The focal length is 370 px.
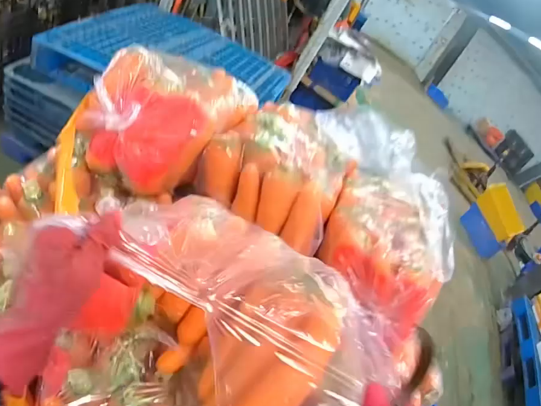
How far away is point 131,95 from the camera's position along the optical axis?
573 millimetres

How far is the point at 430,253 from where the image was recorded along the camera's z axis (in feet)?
2.013

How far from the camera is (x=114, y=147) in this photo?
23.44 inches

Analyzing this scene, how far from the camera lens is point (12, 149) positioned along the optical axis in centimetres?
152.6

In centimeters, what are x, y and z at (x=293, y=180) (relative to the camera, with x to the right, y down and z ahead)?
(4.1, -4.0, 65.5)

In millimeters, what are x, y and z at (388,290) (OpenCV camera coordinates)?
(209, 138, 606)

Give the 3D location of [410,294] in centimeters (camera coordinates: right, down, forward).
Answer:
(23.7, 13.5, 57.1)

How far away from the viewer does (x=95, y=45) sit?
143.6 centimetres

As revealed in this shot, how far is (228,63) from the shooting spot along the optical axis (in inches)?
74.64

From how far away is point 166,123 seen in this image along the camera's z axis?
0.585m

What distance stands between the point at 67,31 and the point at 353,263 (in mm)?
1595

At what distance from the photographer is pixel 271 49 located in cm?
316.9

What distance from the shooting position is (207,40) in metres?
2.044
